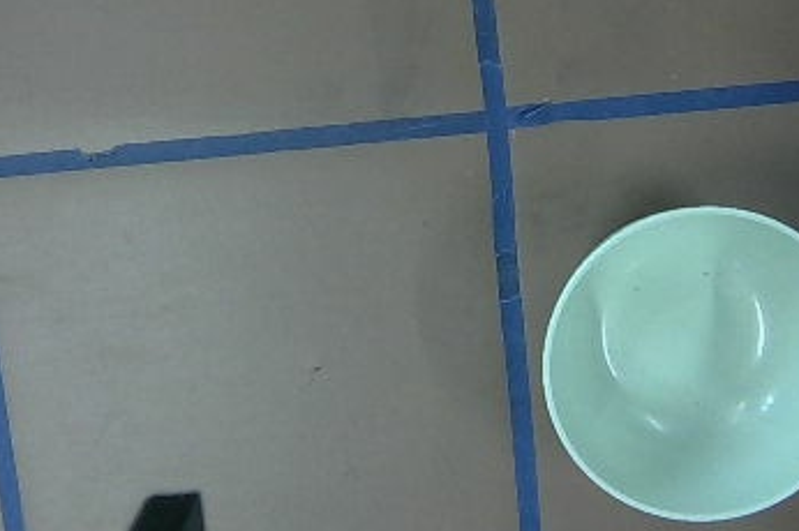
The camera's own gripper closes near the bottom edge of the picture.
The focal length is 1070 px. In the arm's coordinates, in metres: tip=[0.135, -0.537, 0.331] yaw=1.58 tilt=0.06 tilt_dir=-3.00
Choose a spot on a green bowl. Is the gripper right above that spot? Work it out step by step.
Green bowl: pixel (705, 345)
Spot straight below the gripper: (481, 214)
Error right in the picture ≈ 0.102 m
Error up in the picture ≈ -0.064 m
Picture right, in the arm's axes = (cos(yaw), sin(yaw)) = (cos(1.58), sin(1.58)) = (-0.009, 1.000)
Picture up, in the arm's axes = (-sin(yaw), cos(yaw)) = (-1.000, -0.009)
Move = error right × picture right + error up × picture up = 0.102 × (-0.009, 1.000) + (-0.064) × (-1.000, -0.009) = (0.063, 0.103) m
Target = tip + move = (0.135, -0.537) + (0.063, 0.103) = (0.198, -0.434) m
Distance to move = √(0.063² + 0.103²) = 0.121 m
Lined up (within 0.02 m)? 0.121 ≥ 0.02, so no
